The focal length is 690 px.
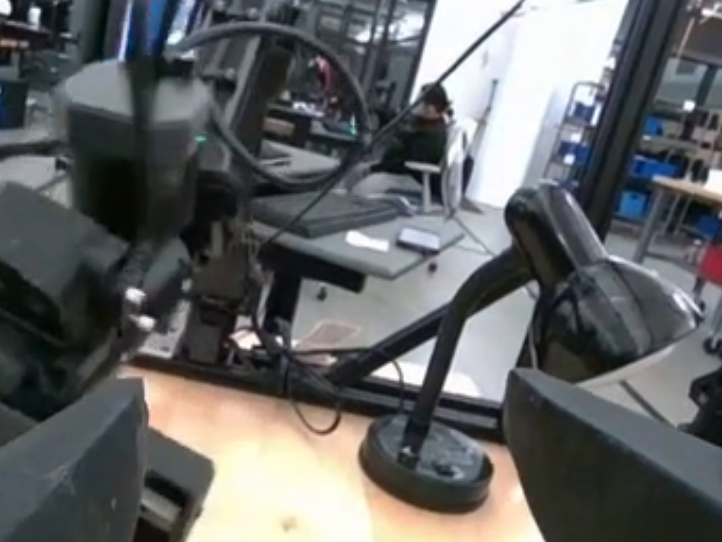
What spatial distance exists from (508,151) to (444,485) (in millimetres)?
4986

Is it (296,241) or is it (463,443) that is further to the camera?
(296,241)

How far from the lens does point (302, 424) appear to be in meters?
0.709

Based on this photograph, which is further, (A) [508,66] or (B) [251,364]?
(A) [508,66]

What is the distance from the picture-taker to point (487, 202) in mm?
5519

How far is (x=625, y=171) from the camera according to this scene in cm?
72.3

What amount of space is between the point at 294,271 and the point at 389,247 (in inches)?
8.27

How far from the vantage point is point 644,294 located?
1.771 feet

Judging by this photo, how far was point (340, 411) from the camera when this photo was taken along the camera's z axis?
0.744 meters

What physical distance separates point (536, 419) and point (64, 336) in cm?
19.1

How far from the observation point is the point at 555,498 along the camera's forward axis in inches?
3.78

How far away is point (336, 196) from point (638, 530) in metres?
1.470

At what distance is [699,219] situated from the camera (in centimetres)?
531.5

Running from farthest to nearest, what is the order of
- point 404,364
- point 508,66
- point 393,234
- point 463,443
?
point 508,66 → point 393,234 → point 404,364 → point 463,443

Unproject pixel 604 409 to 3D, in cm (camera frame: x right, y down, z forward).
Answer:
(3.1, 1.8, 9.3)

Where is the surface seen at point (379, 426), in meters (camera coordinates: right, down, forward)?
(0.015, 0.154, 0.693)

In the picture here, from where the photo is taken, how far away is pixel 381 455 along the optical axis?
65.3cm

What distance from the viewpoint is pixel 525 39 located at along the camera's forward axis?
522.2 cm

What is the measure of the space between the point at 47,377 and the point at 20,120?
240.62 inches

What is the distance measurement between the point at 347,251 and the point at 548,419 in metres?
1.105

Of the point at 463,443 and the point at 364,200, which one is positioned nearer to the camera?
the point at 463,443

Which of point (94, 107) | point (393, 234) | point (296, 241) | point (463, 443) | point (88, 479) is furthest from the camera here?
point (393, 234)

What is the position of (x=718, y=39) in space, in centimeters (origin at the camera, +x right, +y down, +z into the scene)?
(255.0, -167.4, 538.4)
